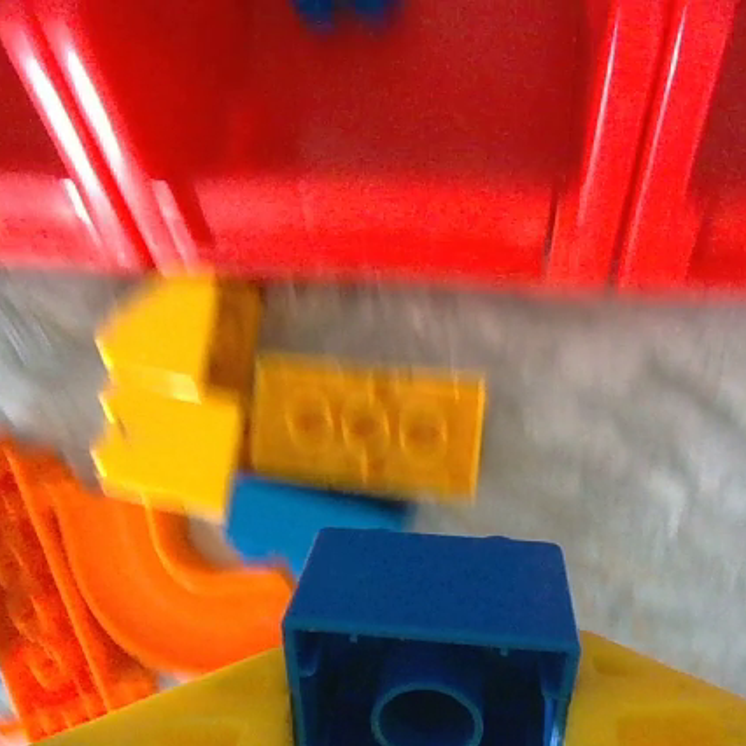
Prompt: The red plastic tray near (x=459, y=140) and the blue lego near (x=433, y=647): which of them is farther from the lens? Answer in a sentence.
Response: Between the red plastic tray near (x=459, y=140) and the blue lego near (x=433, y=647), the more distant from the lens is the red plastic tray.

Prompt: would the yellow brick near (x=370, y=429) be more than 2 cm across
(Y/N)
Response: Y

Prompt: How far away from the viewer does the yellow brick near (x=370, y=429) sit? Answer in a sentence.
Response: The distance from the camera to the yellow brick near (x=370, y=429) is 19.0 cm.

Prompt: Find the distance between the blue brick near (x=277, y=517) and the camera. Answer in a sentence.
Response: Relative to the camera, the blue brick near (x=277, y=517) sits at a depth of 18.6 cm.

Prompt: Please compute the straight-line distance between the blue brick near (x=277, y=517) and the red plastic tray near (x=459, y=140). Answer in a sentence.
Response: The direct distance between the blue brick near (x=277, y=517) and the red plastic tray near (x=459, y=140) works out to 12.0 cm.

